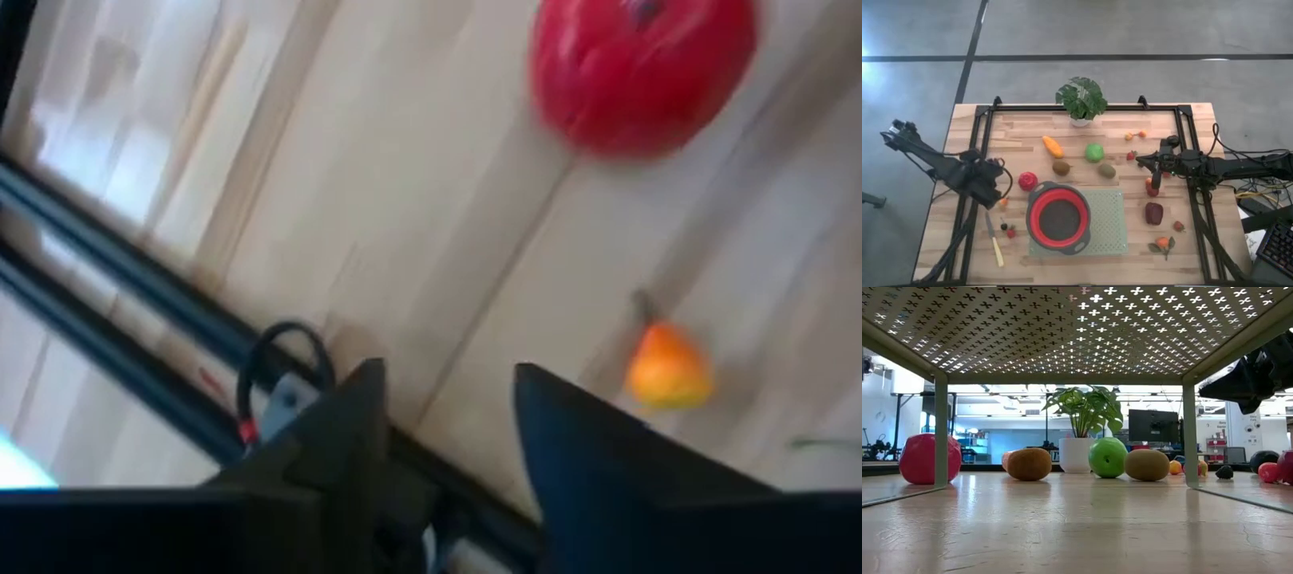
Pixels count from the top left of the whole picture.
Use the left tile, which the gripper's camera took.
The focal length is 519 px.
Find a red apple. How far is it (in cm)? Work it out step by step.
Location: (637, 62)
Edge pixels: (530, 79), (739, 79)
Span in pixels = 739 − 530 = 209 px
Physical span ≈ 7.0 cm
Depth = focal length × physical span ÷ span in pixels = 519 × 7.0 ÷ 209 = 17.4 cm
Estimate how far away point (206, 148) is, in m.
0.303
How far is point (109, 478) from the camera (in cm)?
34.9
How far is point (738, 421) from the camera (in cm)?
22.5
